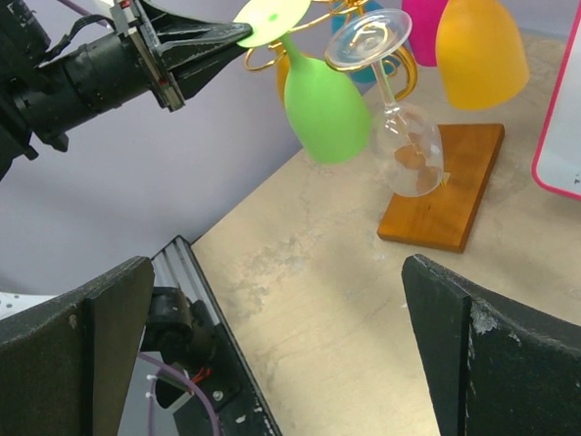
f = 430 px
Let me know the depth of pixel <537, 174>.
About 52.3 centimetres from the camera.

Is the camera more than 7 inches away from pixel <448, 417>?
nope

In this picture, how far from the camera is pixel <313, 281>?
Approximately 65.2 centimetres.

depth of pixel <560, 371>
I'd say 6.7 centimetres.

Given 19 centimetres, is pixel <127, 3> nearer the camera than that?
nope

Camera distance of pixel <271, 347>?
Depth: 62.2 centimetres.

